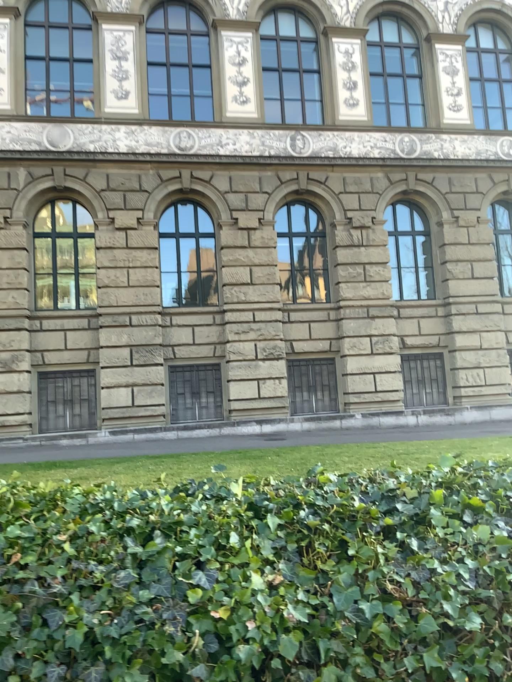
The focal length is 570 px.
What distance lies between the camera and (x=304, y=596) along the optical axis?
1.48 metres

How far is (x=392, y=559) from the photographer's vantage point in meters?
1.63

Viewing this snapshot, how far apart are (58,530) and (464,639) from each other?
45.2 inches

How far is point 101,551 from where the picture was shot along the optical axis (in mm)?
1568

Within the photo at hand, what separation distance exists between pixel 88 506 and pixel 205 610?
0.58 metres

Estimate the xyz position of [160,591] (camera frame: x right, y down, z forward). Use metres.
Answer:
(-0.24, 0.66, 1.44)

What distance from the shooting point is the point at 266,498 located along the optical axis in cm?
196

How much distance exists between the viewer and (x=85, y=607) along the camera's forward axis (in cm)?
141

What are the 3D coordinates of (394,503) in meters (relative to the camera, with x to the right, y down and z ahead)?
(0.47, 0.58, 1.92)

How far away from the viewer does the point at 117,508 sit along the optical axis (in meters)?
1.79

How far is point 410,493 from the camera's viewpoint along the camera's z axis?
1980mm

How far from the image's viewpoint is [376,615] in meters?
1.48

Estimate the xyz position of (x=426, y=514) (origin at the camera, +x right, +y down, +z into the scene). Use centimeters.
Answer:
(56, 59, 184)

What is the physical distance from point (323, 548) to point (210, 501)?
444 mm

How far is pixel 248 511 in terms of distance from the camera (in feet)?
6.09
